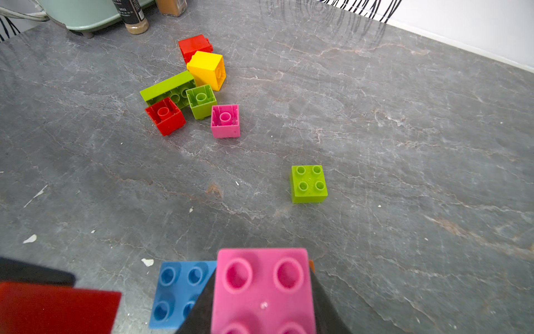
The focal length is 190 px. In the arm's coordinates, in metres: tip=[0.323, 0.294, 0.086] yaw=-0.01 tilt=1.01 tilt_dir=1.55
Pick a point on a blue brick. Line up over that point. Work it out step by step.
Blue brick: pixel (184, 277)
Going straight down, the gripper lands at: (262, 272)
Error right in the picture: about -0.046 m
Error up in the picture: about -0.001 m
Picture right, in the arm's axes = (cos(yaw), sin(yaw)) = (cos(-0.01), sin(-0.01)) = (1.000, -0.010)
Picture up, in the arm's axes = (-sin(yaw), cos(yaw)) = (0.010, 1.000)
Move = error right * picture right + error up * picture up = -0.046 * (1.000, -0.010) + (-0.001) * (0.010, 1.000) = (-0.046, -0.001) m
Target = tip + move = (0.323, 0.294) + (-0.046, -0.001) = (0.277, 0.293) m
Distance to move = sqrt((-0.046)^2 + (-0.001)^2) = 0.046 m
Lined up to begin with (within 0.02 m)? 0.046 >= 0.02, so no
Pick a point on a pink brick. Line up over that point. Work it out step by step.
Pink brick: pixel (262, 297)
Going straight down, the gripper lands at: (262, 272)
Error right in the picture: about -0.001 m
Error up in the picture: about -0.008 m
Picture right, in the arm's axes = (cos(yaw), sin(yaw)) = (cos(-0.01), sin(-0.01)) = (1.000, -0.010)
Picture up, in the arm's axes = (-sin(yaw), cos(yaw)) = (0.010, 1.000)
Move = error right * picture right + error up * picture up = -0.001 * (1.000, -0.010) + (-0.008) * (0.010, 1.000) = (-0.001, -0.008) m
Target = tip + move = (0.323, 0.294) + (-0.001, -0.008) = (0.322, 0.286) m
Distance to move = sqrt((-0.001)^2 + (-0.008)^2) = 0.008 m
Lined up to begin with (within 0.02 m)? 0.008 < 0.02, so yes
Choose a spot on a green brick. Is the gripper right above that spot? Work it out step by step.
Green brick: pixel (306, 179)
Going straight down, the gripper lands at: (262, 272)
Error right in the picture: about 0.045 m
Error up in the picture: about 0.080 m
Picture right, in the arm's axes = (cos(yaw), sin(yaw)) = (cos(-0.01), sin(-0.01)) = (1.000, -0.010)
Picture up, in the arm's axes = (-sin(yaw), cos(yaw)) = (0.010, 1.000)
Move = error right * picture right + error up * picture up = 0.045 * (1.000, -0.010) + 0.080 * (0.010, 1.000) = (0.046, 0.080) m
Target = tip + move = (0.323, 0.294) + (0.046, 0.080) = (0.369, 0.374) m
Distance to move = sqrt(0.046^2 + 0.080^2) = 0.092 m
Lined up (within 0.02 m)? 0.092 >= 0.02, so no
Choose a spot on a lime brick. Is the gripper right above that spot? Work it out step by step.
Lime brick: pixel (201, 96)
Going straight down, the gripper lands at: (262, 272)
Error right in the picture: about -0.078 m
Error up in the picture: about 0.188 m
Picture right, in the arm's axes = (cos(yaw), sin(yaw)) = (cos(-0.01), sin(-0.01)) = (1.000, -0.010)
Picture up, in the arm's axes = (-sin(yaw), cos(yaw)) = (0.010, 1.000)
Move = error right * picture right + error up * picture up = -0.078 * (1.000, -0.010) + 0.188 * (0.010, 1.000) = (-0.076, 0.189) m
Target = tip + move = (0.323, 0.294) + (-0.076, 0.189) = (0.247, 0.483) m
Distance to move = sqrt((-0.076)^2 + 0.189^2) = 0.204 m
Lined up (within 0.02 m)? 0.204 >= 0.02, so no
